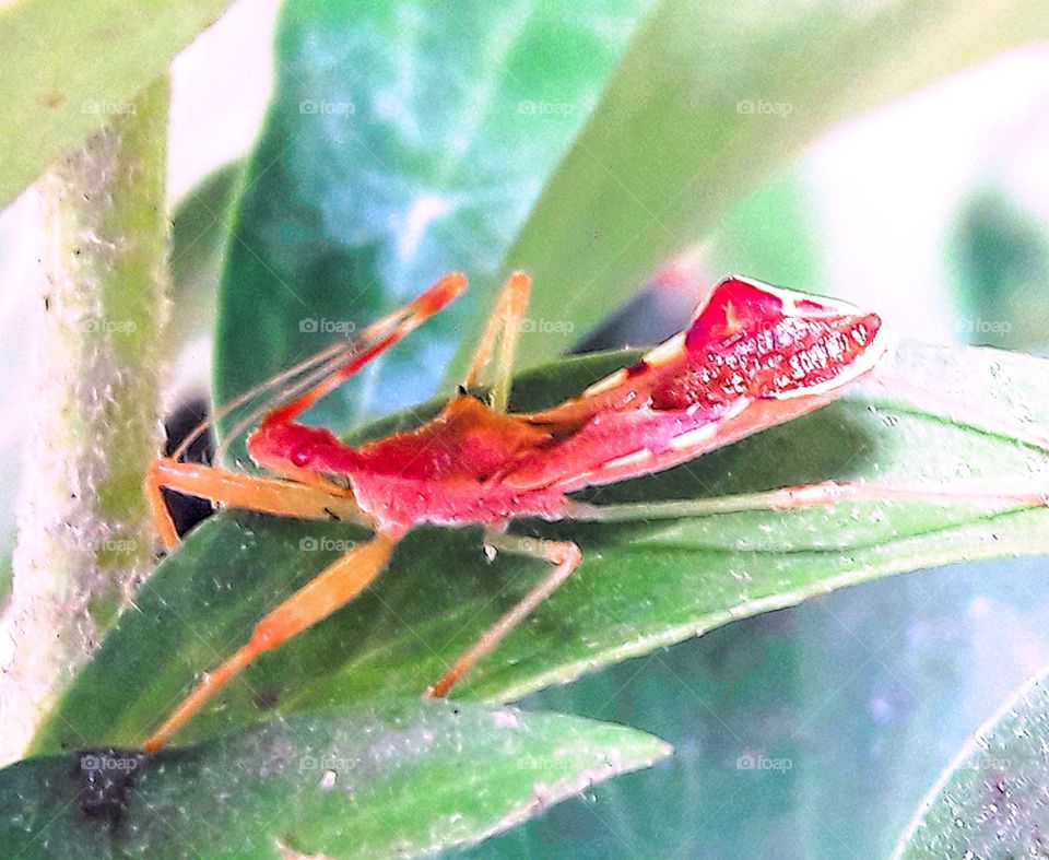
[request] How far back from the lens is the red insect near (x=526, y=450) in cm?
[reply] 2.9
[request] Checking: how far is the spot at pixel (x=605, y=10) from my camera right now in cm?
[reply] 3.2
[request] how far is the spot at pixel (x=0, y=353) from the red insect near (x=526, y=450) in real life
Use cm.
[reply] 1.2
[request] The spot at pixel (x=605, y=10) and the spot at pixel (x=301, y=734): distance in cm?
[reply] 1.7
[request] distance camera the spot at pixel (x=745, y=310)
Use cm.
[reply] 2.8
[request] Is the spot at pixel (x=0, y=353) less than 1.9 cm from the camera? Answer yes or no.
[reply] No
